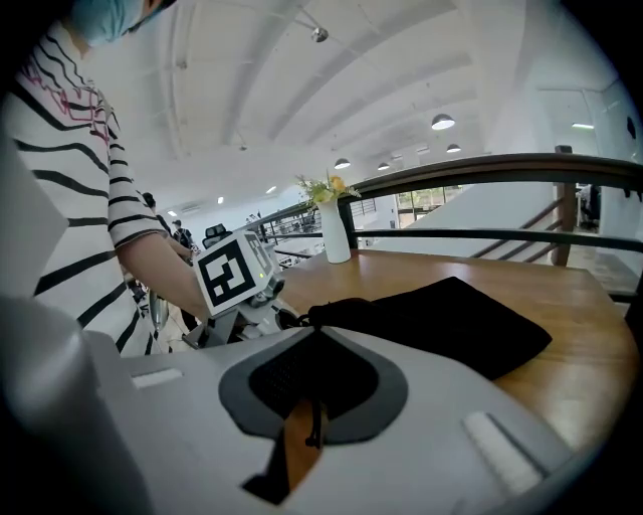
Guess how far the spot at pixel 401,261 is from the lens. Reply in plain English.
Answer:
The distance between the lens and the spot at pixel 401,261 is 46.0 cm.
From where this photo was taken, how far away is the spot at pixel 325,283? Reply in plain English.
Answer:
The range from the camera to the spot at pixel 325,283 is 45.5 cm.
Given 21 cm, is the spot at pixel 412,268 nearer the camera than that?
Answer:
nope
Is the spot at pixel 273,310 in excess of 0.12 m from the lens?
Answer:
yep
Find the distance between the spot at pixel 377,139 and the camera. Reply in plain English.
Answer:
In camera coordinates, the spot at pixel 377,139 has a depth of 386.3 cm.
